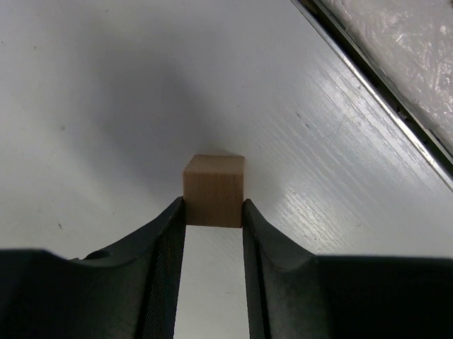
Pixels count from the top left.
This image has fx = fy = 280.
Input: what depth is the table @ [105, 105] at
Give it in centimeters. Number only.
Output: 15.6
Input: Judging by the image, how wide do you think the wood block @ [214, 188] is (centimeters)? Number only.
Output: 3.0
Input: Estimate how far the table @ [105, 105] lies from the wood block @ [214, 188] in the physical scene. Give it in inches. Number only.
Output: 3.1
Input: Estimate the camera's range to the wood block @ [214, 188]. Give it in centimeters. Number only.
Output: 13.9
